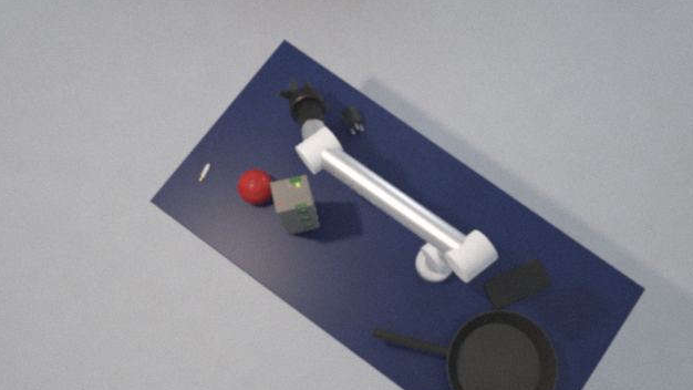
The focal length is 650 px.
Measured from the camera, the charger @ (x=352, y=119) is 153 cm away.
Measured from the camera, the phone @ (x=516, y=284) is 146 cm away.
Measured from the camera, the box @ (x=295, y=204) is 129 cm away.
